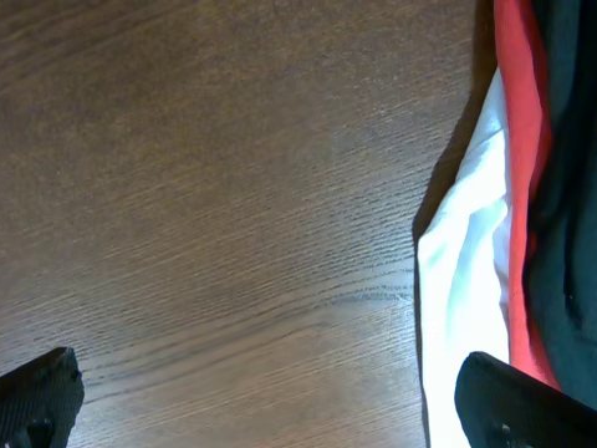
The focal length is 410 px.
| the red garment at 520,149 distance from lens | 18.6 centimetres |
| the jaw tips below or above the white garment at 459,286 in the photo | Below |
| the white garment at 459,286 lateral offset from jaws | Right: 10.4 centimetres |
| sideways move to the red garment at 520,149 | Right: 11.6 centimetres |
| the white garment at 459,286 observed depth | 22.1 centimetres |
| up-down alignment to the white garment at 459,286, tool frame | Down: 5.3 centimetres |
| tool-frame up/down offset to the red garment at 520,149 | Up: 2.5 centimetres |
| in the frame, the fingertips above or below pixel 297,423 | Above |
